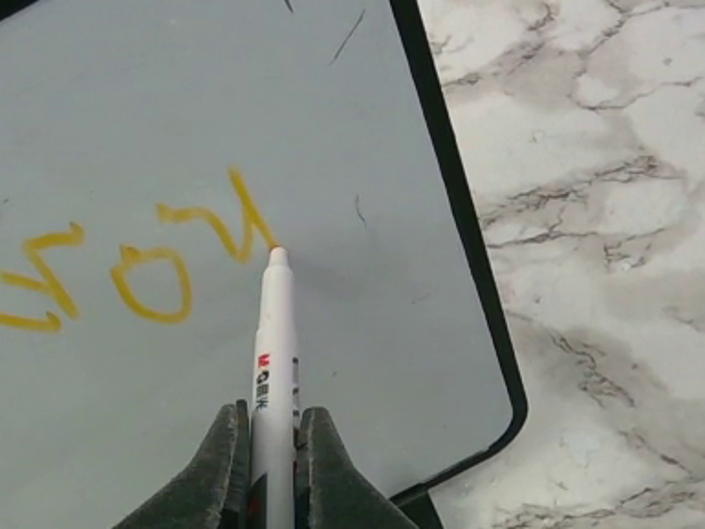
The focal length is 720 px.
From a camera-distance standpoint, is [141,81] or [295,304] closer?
[141,81]

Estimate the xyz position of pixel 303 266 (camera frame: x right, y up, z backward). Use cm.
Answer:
(-1.3, -0.1, -18.3)

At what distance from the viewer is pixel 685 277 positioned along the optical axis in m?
0.308

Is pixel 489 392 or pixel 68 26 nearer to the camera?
pixel 68 26

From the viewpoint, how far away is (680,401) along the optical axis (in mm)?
285

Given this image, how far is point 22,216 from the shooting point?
15.3 cm

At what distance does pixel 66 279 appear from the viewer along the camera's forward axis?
6.47 inches

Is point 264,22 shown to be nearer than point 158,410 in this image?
Yes

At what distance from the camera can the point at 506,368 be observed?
22.7cm

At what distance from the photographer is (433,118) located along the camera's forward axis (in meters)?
0.171

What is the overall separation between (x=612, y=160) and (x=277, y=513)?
0.277m

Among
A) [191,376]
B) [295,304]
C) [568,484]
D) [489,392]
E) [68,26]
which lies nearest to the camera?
[68,26]

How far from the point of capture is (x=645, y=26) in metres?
0.370

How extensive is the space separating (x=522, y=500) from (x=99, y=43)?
224mm

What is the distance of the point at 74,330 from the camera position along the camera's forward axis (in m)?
0.173

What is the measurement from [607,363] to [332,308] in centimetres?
15.4

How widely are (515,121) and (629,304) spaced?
10.6cm

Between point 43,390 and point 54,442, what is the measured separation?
0.064ft

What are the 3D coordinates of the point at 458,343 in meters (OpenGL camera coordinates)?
(0.031, -0.024, -0.214)

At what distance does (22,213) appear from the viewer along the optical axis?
0.153 meters

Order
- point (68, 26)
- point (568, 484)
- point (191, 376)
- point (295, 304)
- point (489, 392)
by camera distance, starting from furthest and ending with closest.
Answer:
point (568, 484), point (489, 392), point (191, 376), point (295, 304), point (68, 26)

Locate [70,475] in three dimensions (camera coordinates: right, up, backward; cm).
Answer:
(-8.2, -6.1, -20.0)

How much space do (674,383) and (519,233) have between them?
0.300 feet
